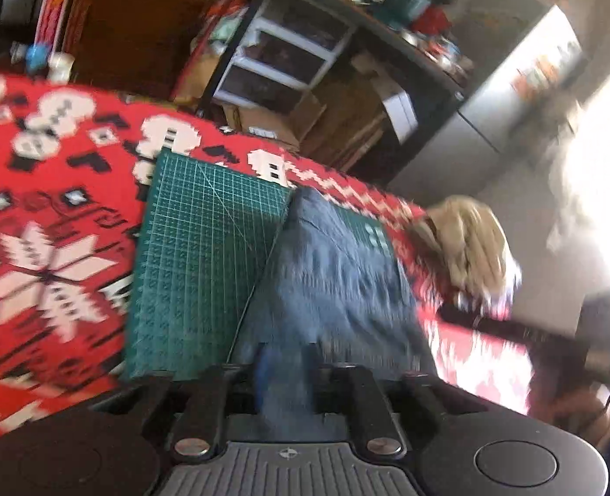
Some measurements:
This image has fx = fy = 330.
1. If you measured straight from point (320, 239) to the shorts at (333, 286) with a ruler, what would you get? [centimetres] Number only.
3.9
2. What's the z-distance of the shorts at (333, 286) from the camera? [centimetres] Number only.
25.2
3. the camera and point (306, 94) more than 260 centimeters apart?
no
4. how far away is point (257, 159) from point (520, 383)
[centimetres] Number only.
53.3
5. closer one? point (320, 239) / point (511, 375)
point (320, 239)
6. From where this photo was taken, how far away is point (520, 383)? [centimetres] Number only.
42.3
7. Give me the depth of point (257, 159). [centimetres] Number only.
38.0
